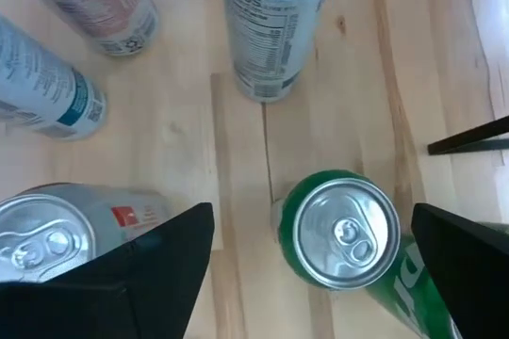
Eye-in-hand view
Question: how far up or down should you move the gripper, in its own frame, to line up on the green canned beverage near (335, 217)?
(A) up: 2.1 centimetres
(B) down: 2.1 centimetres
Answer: B

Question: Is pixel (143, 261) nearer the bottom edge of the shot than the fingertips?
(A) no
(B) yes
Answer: B

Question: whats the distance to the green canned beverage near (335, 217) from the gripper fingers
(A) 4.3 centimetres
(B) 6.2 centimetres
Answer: A

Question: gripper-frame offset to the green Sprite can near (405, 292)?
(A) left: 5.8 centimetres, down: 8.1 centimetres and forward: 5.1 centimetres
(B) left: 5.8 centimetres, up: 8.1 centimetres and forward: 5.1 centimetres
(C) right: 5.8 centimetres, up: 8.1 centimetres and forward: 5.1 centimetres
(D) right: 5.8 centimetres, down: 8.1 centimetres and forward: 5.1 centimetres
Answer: D

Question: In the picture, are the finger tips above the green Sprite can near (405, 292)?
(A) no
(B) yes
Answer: B

